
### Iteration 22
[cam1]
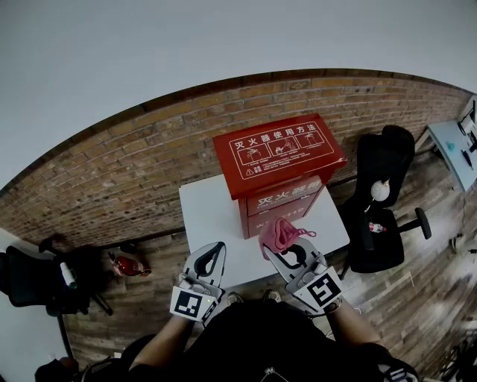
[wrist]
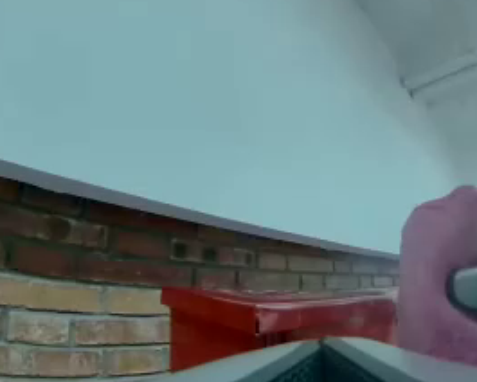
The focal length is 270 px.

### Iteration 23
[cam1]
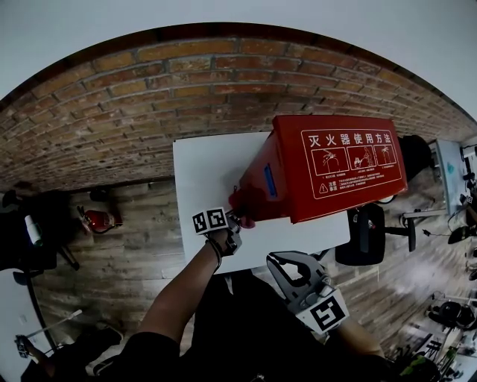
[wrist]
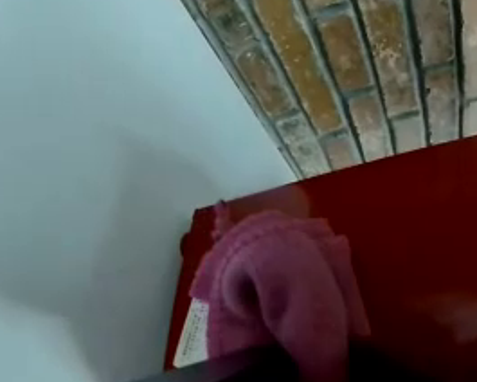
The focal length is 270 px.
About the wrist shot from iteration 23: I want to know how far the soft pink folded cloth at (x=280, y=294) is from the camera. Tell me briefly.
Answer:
9.3 cm or so.
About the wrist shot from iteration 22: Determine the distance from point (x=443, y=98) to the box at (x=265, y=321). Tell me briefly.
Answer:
Around 270.7 cm, point to point.
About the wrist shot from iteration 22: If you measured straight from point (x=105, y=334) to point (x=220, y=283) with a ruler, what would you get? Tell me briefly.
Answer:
About 27.5 cm.
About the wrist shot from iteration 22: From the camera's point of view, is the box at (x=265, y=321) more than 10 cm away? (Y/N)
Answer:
Y.
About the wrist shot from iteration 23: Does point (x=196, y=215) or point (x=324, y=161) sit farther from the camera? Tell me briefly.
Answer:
The farther one is point (x=324, y=161).
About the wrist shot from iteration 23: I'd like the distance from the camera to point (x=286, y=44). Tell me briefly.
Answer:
31.8 cm, roughly.
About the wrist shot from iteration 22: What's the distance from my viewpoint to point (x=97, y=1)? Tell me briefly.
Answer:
Somewhere near 46.3 cm.
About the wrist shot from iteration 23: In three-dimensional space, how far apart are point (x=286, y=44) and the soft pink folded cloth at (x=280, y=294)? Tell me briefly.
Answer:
Best guess: 31.8 cm.
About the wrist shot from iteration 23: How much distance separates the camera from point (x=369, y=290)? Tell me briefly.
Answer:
11.6 cm from the camera.
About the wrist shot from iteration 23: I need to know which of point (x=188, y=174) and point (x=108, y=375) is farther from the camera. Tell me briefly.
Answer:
point (x=188, y=174)
